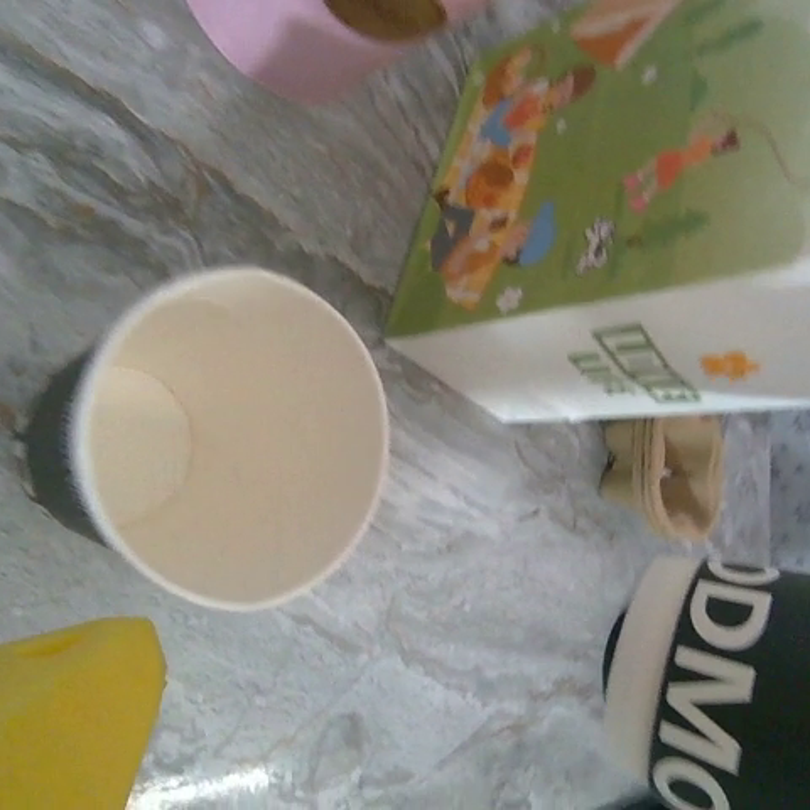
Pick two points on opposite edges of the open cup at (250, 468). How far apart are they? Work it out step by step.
Actual span ~ 8.6 cm
Edge pixels: (111, 329), (341, 559)
Span in the image = sqrt((341 - 111)**2 + (559 - 329)**2) = 325 px
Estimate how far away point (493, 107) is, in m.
0.38
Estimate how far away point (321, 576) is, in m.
0.18
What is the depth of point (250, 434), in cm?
23.8
